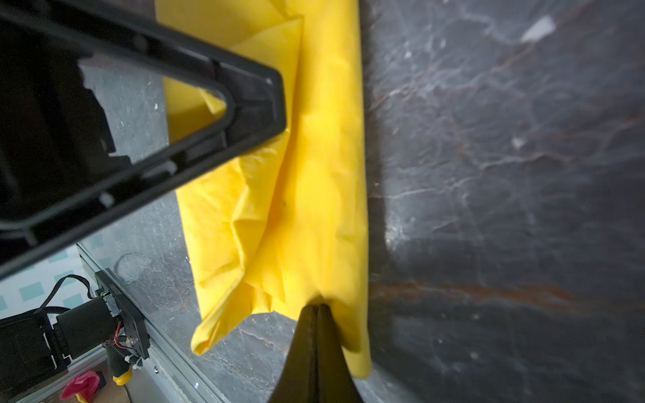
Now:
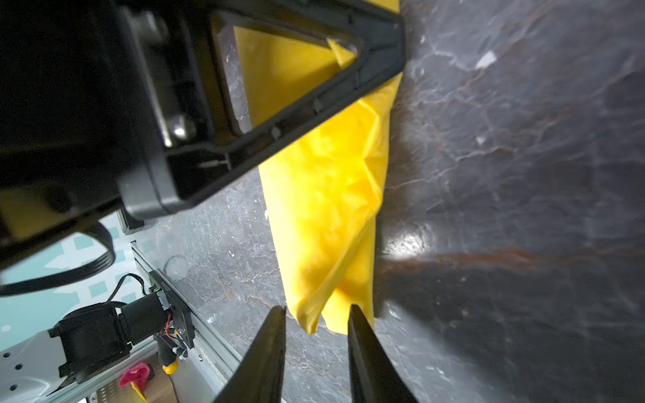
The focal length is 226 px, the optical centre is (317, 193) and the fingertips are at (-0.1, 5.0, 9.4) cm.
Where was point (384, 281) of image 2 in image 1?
[373, 309]
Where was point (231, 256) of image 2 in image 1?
[189, 262]
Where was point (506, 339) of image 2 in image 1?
[525, 391]
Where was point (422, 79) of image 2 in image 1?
[441, 54]
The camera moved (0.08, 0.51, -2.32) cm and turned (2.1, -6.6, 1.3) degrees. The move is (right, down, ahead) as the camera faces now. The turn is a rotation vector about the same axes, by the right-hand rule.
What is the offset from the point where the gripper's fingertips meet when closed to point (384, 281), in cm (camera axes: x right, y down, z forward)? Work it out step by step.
Same point in image 1: (373, 309)
Lens distortion: small
Corrected for the turn = (373, 309) rotated by (-2.1, 6.6, -1.3) degrees = (406, 323)
Shift in y = 323 - 281 = 42 px
Pixels from centre = 323 - 193 = 130 px
Depth = (focal length * move down - pixels from centre * move ahead) / shift = (226 * 0.51 - 130 * (-2.32)) / 42 = (115.26 - (-301.6)) / 42 = 416.86 / 42 = 9.9 cm
Right of the camera ≈ 3.0 cm
Down from the camera ≈ 3.6 cm
Offset = (right, down, depth) - fingertips = (3.0, 3.6, 9.9) - (-0.1, 5.0, 9.4) = (3.1, -1.4, 0.5) cm
Would closing now pinch that exact spot? maybe
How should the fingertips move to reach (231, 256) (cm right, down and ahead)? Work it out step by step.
Same point in image 1: (189, 262)
Lens distortion: small
Corrected for the turn = (189, 262) rotated by (-2.1, 6.6, -1.3) degrees = (222, 270)
Shift in y = 270 - 256 = 14 px
Pixels from centre = 270 - 193 = 77 px
Depth = (focal length * move down - pixels from centre * move ahead) / shift = (226 * 0.51 - 77 * (-2.32)) / 14 = (115.26 - (-178.64)) / 14 = 293.9 / 14 = 21.0 cm
Right of the camera ≈ -7.9 cm
Down from the camera ≈ 5.5 cm
Offset = (right, down, depth) - fingertips = (-7.9, 5.5, 21.0) - (-0.1, 5.0, 9.4) = (-7.8, 0.5, 11.6) cm
Would closing now pinch that exact spot? no
